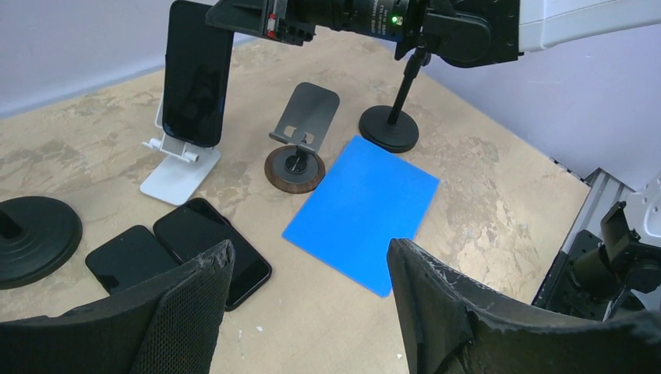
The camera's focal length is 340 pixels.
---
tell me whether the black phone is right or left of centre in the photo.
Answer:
left
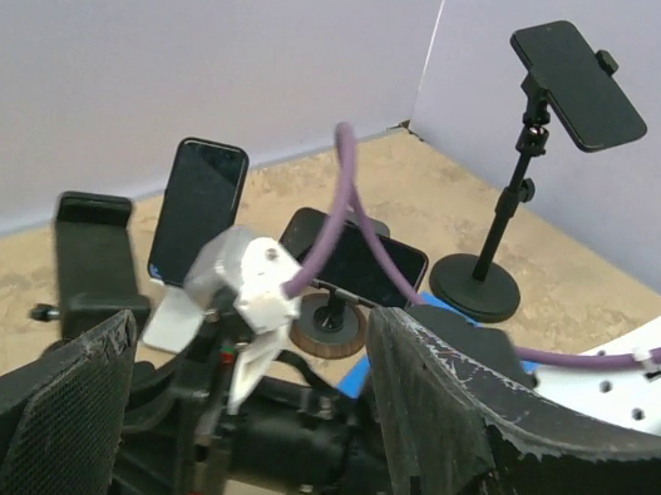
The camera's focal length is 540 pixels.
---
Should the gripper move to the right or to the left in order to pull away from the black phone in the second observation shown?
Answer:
right
